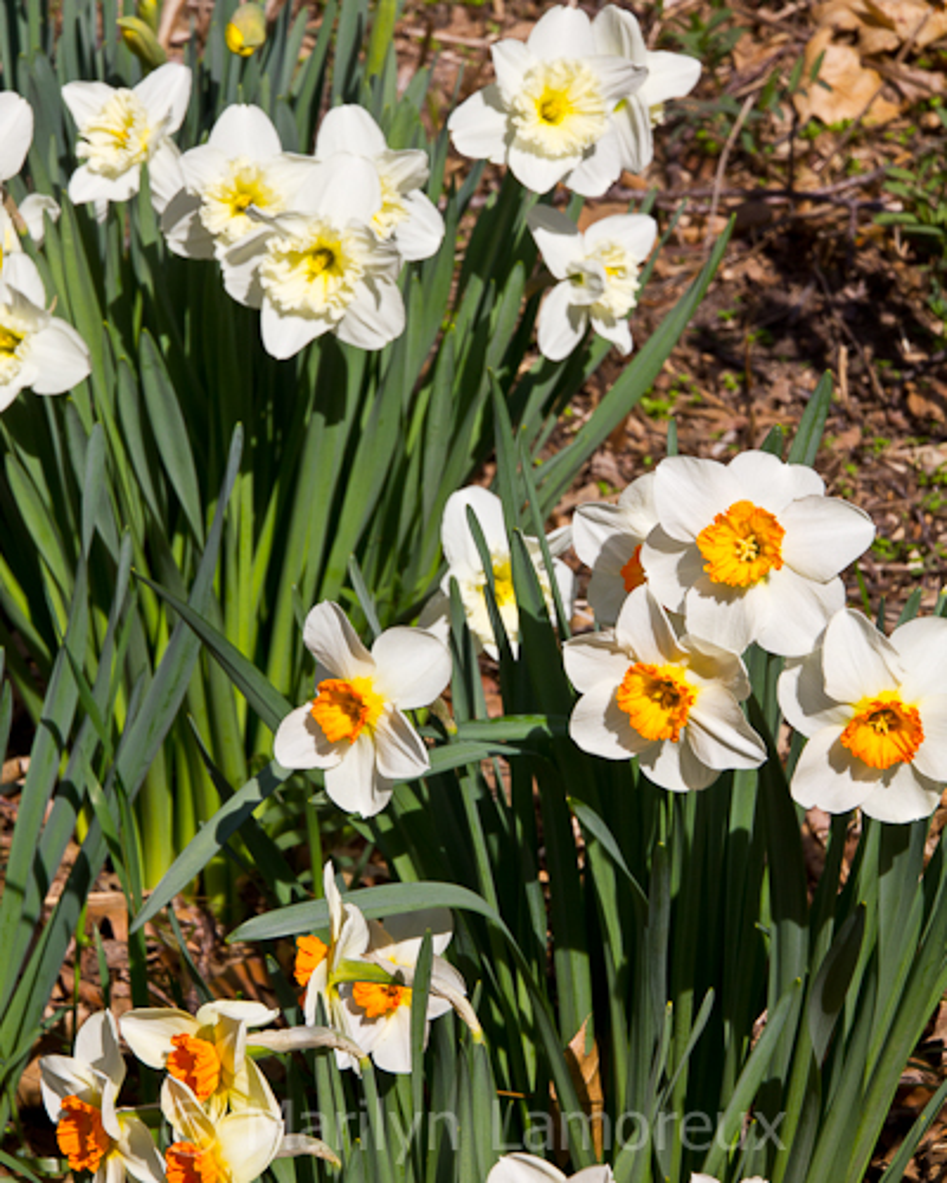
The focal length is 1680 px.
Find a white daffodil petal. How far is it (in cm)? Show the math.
Position in the image: (825, 535)
Edges: (782, 545), (872, 528)
Apparent size = sqrt((872 - 782)**2 + (545 - 528)**2) = 92 px
True size ~ 3.5 cm
Distance = focal length * true size / apparent size = 1680 * 3.5 / 92 = 63.9 cm
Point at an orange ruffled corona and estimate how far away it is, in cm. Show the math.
Position in the image: (742, 545)
Edges: (709, 573), (775, 516)
Apparent size = sqrt((775 - 709)**2 + (573 - 516)**2) = 87 px
True size ~ 3.3 cm
Distance = focal length * true size / apparent size = 1680 * 3.3 / 87 = 63.7 cm
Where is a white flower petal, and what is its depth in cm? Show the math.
Position in the image: (858, 658)
Edges: (841, 611), (870, 694)
Apparent size = sqrt((870 - 841)**2 + (694 - 611)**2) = 88 px
True size ~ 3.3 cm
Distance = focal length * true size / apparent size = 1680 * 3.3 / 88 = 63.0 cm
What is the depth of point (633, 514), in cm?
69.8
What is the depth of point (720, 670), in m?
0.647
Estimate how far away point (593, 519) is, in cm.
70.5
